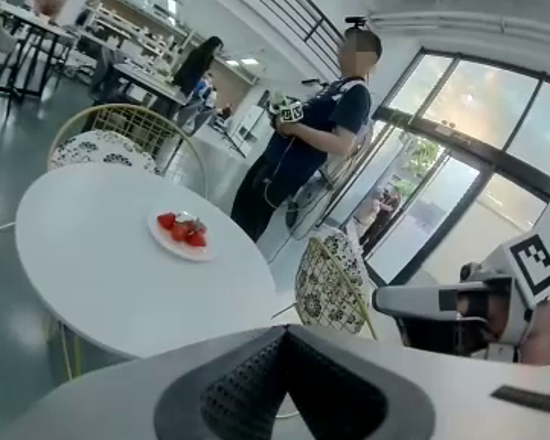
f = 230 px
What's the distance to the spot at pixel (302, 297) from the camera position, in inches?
32.4
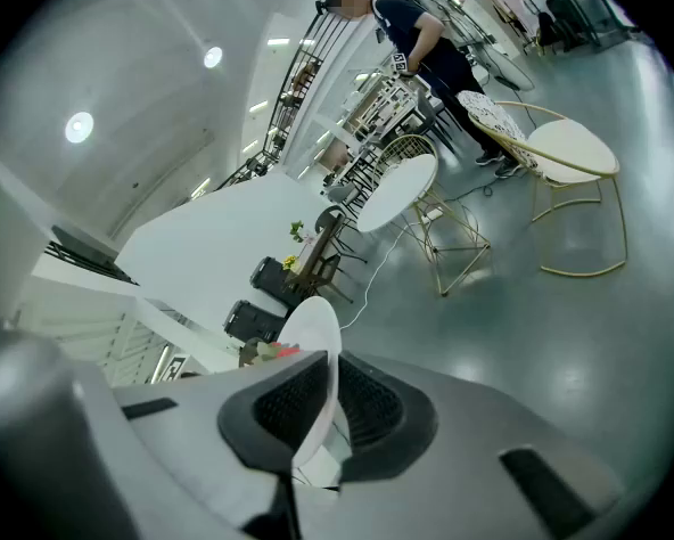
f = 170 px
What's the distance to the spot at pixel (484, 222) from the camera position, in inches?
36.8
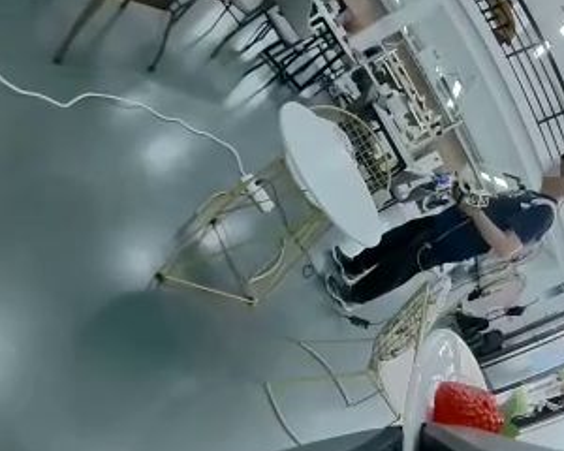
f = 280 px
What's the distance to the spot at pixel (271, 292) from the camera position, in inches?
55.3
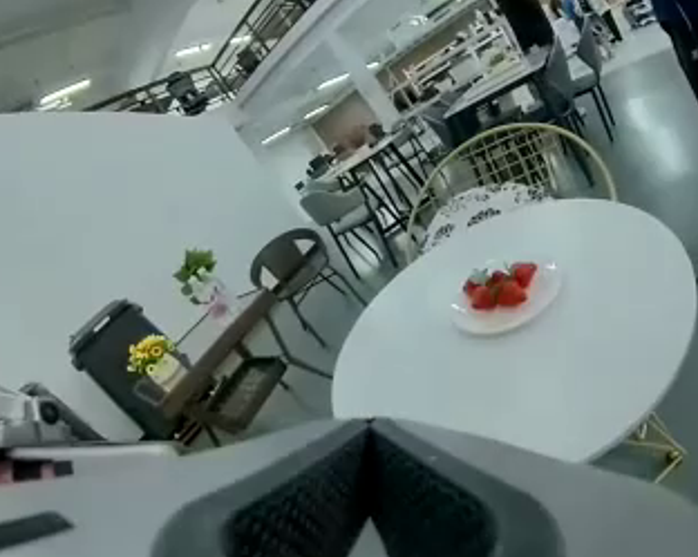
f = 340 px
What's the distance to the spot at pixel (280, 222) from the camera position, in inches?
152.6
